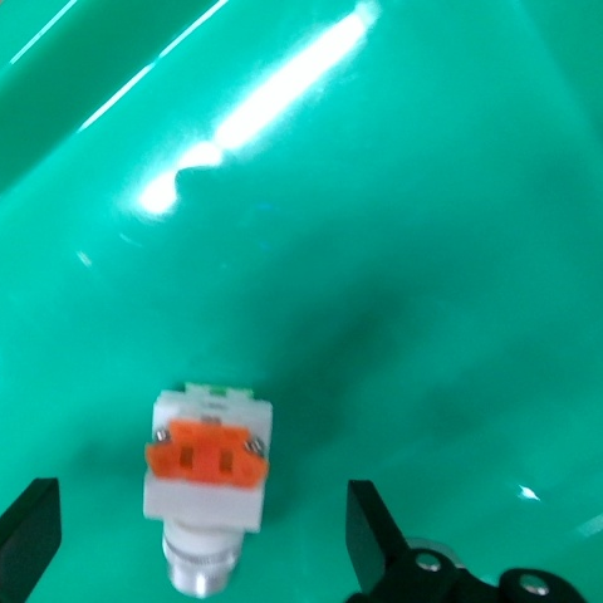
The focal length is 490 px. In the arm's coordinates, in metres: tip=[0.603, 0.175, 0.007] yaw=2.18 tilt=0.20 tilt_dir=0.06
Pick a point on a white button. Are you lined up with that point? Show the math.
White button: at (205, 471)
Spot straight below the gripper: (205, 491)
Gap right in the image: about 0.003 m
Gap up in the image: about 0.021 m
Image right, in the arm's axes = (cos(yaw), sin(yaw)) = (cos(2.18), sin(2.18)) = (-0.572, 0.820)
Image up, in the arm's axes = (-sin(yaw), cos(yaw)) = (-0.820, -0.572)
Move = gap right * image right + gap up * image up = 0.003 * (-0.572, 0.820) + 0.021 * (-0.820, -0.572) = (-0.019, -0.010) m
Goal = tip + move = (0.603, 0.175) + (-0.019, -0.010) = (0.584, 0.165) m
Length of the move = sqrt((-0.019)^2 + (-0.010)^2) = 0.021 m
Lined up (within 0.02 m)? 0.021 >= 0.02, so no
